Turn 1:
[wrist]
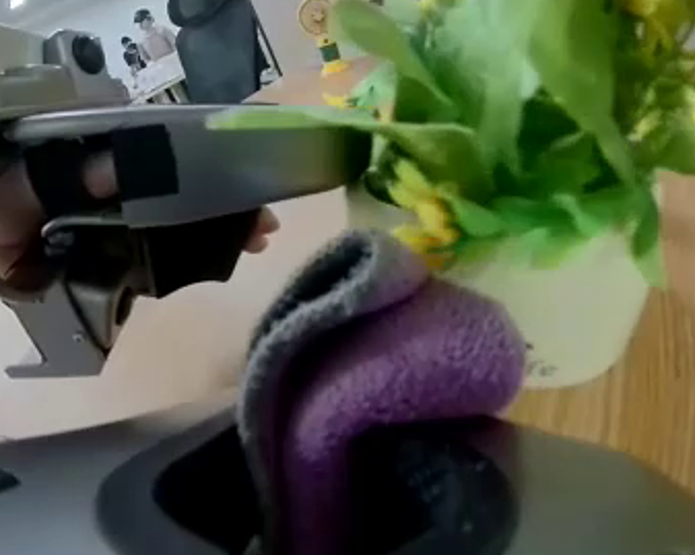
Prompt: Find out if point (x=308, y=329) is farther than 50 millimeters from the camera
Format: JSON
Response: {"value": true}

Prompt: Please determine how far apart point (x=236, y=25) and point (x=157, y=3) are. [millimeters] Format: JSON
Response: {"value_mm": 5540}

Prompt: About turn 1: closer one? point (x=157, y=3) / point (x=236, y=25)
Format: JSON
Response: {"value": "point (x=236, y=25)"}

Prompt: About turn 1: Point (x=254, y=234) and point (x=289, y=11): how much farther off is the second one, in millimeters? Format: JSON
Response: {"value_mm": 398}

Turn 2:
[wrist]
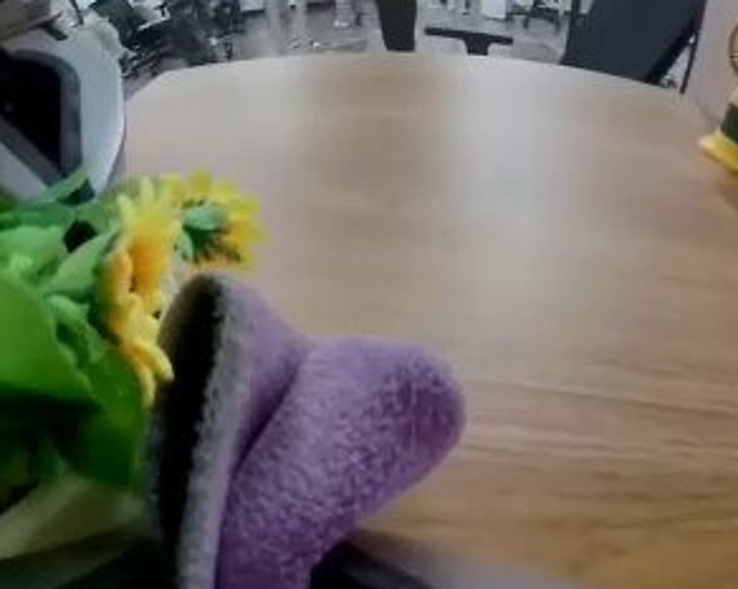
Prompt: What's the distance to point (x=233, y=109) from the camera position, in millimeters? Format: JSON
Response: {"value_mm": 378}

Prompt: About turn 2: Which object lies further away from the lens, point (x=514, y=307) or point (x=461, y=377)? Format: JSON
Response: {"value": "point (x=514, y=307)"}

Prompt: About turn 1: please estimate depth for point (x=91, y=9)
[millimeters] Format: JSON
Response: {"value_mm": 2828}

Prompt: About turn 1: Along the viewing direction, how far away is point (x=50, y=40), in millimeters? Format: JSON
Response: {"value_mm": 68}

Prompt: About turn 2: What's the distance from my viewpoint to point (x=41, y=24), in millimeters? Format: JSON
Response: {"value_mm": 107}

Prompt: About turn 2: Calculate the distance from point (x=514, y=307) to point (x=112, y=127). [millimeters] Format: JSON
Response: {"value_mm": 198}

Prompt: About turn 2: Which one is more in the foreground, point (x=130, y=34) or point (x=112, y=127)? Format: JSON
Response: {"value": "point (x=112, y=127)"}

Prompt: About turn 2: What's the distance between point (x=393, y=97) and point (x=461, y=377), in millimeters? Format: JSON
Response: {"value_mm": 319}

